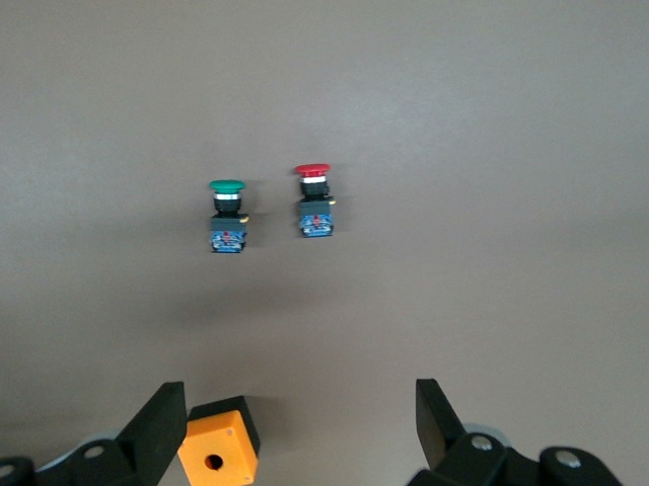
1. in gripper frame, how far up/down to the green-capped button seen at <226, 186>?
up: 9.1 cm
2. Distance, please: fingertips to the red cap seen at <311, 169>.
~28.4 cm
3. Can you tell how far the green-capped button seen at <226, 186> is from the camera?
~41.5 cm
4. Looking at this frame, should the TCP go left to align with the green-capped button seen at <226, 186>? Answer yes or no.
yes
